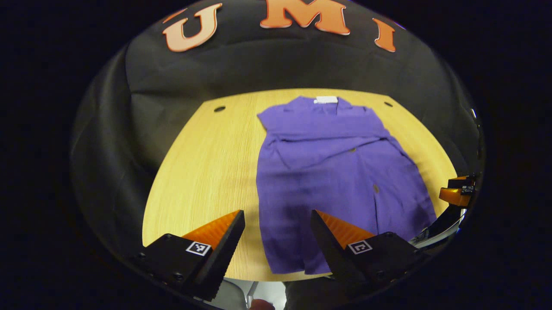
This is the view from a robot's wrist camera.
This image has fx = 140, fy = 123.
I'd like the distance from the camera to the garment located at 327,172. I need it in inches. About 9.2 inches.
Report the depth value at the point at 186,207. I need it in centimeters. About 23.5 centimeters.
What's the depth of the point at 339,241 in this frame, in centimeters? About 7.3 centimeters.
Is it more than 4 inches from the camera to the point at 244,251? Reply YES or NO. YES.
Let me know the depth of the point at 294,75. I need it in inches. About 20.9 inches.
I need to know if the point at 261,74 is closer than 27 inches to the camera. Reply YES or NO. YES.
